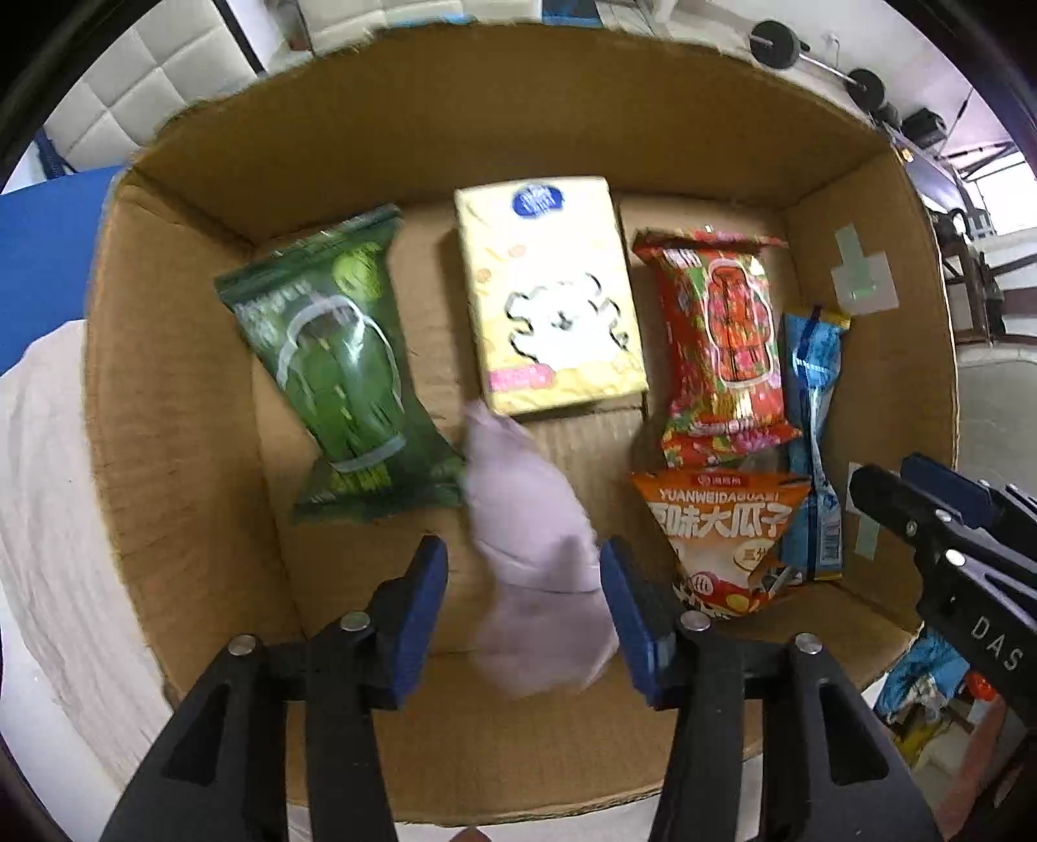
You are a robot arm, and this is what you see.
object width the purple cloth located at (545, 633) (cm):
5
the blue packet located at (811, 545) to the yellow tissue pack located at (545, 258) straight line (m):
0.21
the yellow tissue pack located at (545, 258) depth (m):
0.14
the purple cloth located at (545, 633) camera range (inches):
6
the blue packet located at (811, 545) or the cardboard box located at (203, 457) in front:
cardboard box
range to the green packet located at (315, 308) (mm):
127
